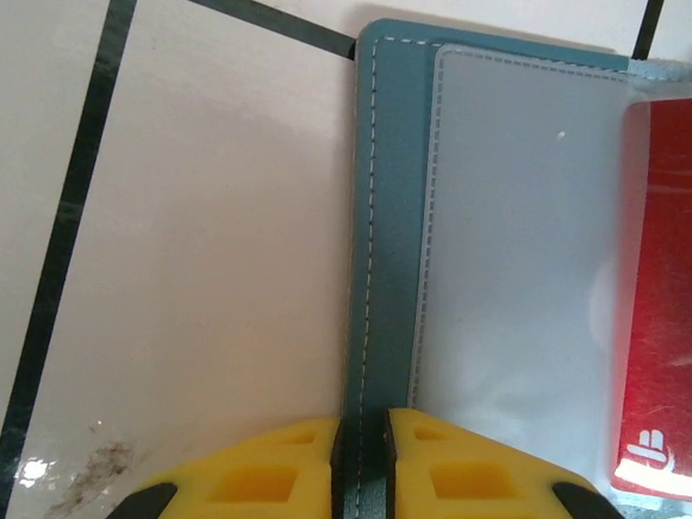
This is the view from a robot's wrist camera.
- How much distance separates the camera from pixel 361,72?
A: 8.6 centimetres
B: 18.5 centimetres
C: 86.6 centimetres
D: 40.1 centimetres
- A
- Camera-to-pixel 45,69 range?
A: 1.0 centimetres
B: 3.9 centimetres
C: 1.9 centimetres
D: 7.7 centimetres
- D
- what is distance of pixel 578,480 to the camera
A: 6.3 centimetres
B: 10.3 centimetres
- A
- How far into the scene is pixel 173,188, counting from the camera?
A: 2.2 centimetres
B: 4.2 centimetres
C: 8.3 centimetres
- C
